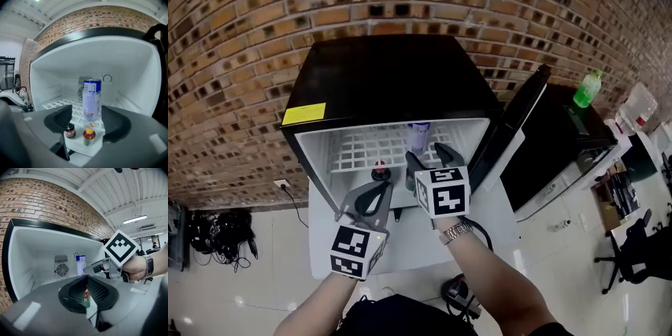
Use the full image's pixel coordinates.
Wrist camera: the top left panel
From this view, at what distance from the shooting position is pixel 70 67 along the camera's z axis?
218 mm

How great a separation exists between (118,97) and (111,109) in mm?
165

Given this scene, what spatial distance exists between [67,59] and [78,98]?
24.1cm

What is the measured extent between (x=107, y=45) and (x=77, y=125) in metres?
0.201

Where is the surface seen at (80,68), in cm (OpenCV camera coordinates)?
(-1.8, -7.4, 22.7)

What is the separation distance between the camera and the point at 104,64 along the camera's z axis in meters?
0.145

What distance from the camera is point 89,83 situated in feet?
0.392

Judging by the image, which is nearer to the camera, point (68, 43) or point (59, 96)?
point (68, 43)

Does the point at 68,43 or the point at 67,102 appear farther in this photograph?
the point at 67,102

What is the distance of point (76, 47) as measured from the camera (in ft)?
0.236

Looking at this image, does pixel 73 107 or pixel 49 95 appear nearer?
pixel 73 107

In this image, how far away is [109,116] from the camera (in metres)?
0.061

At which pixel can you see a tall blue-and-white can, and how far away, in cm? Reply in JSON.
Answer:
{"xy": [91, 100], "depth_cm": 12.2}

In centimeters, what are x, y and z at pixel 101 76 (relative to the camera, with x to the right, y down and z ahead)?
(9.3, -3.8, 24.6)

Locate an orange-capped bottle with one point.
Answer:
(89,137)

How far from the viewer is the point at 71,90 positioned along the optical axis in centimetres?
32.2

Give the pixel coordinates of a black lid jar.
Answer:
(69, 131)

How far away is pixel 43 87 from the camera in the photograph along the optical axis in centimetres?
21.7

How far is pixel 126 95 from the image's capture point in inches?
4.85

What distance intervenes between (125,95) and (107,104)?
13.4 centimetres
